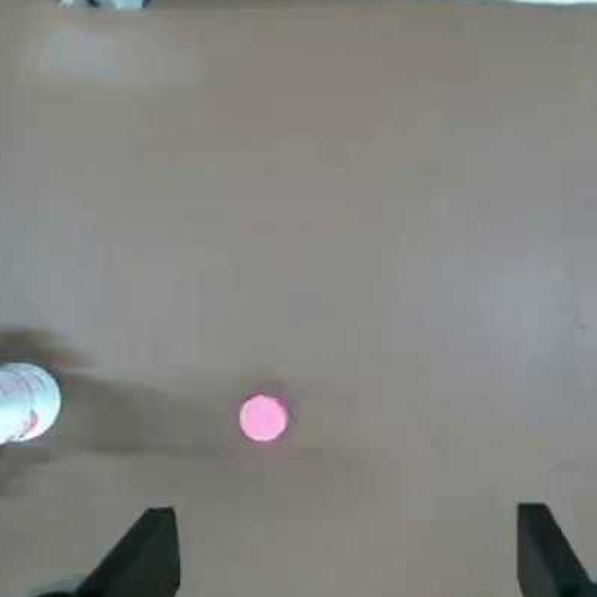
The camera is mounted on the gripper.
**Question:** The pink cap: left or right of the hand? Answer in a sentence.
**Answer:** The side of the gripper that the pink cap is on is the left.

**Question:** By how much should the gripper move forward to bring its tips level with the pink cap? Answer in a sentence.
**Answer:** In the pointing direction, the distance still to close between the jaws and the pink cap is 340 millimetres.

